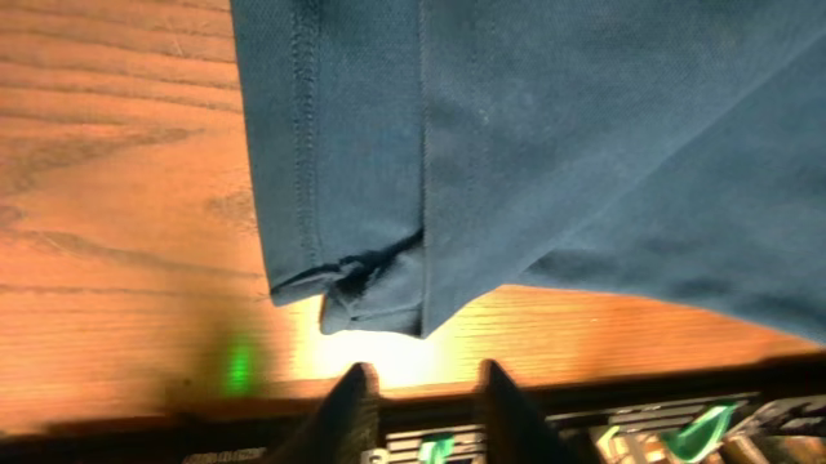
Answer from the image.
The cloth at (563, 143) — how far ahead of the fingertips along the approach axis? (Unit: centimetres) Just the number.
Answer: 8.5
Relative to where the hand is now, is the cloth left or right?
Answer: right
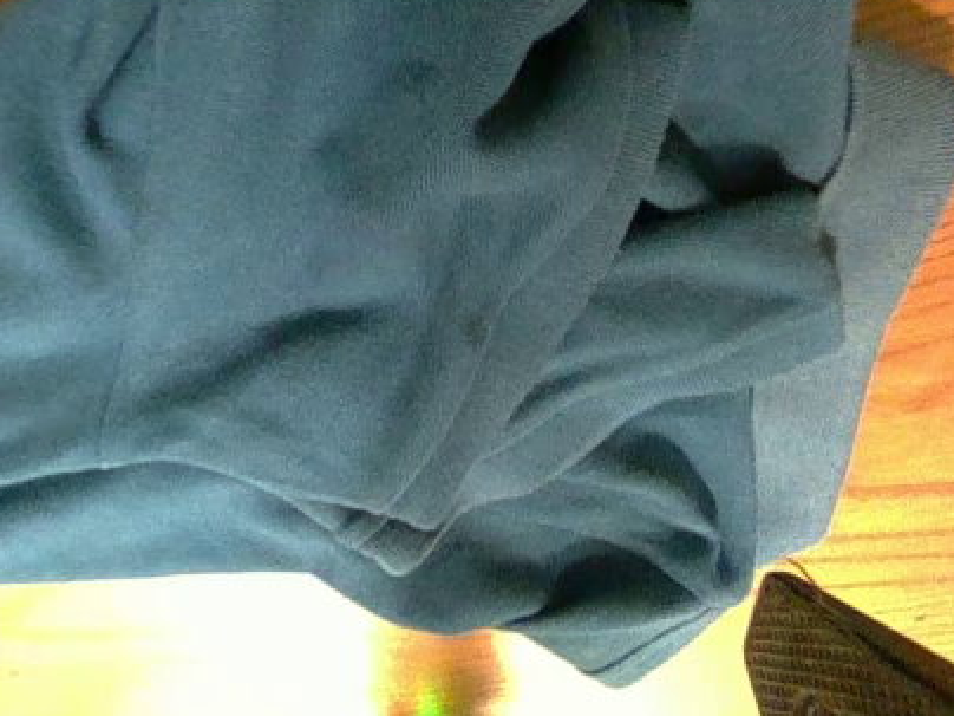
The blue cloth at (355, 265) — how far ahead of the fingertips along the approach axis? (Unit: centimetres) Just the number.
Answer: 12.3
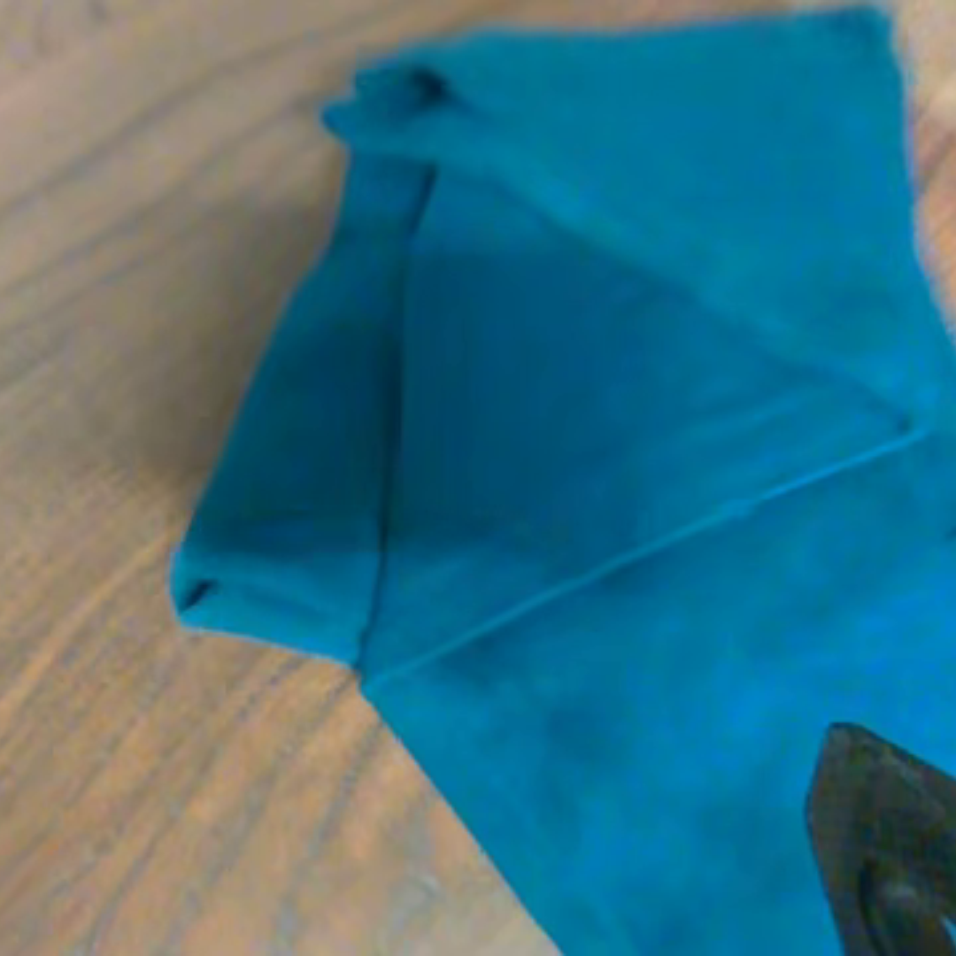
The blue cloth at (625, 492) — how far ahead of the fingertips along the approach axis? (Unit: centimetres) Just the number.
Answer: 11.8
